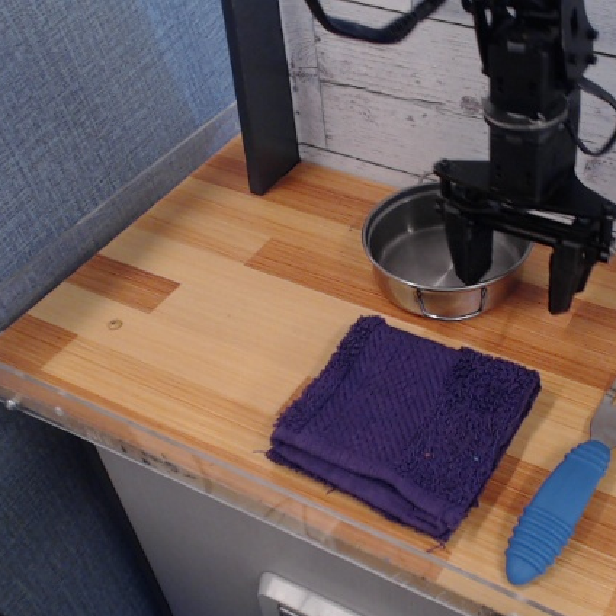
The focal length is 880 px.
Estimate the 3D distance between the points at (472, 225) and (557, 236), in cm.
4.9
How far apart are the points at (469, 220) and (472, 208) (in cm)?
0.7
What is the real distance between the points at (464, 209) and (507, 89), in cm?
8.1
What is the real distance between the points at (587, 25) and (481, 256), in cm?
14.5
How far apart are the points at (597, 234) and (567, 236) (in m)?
0.015
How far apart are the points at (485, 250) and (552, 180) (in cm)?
7.2
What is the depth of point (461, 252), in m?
0.483
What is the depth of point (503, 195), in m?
0.446
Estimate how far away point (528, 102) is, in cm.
40.5
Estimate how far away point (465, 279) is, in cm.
49.7
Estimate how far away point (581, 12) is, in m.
0.385
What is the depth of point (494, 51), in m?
0.397
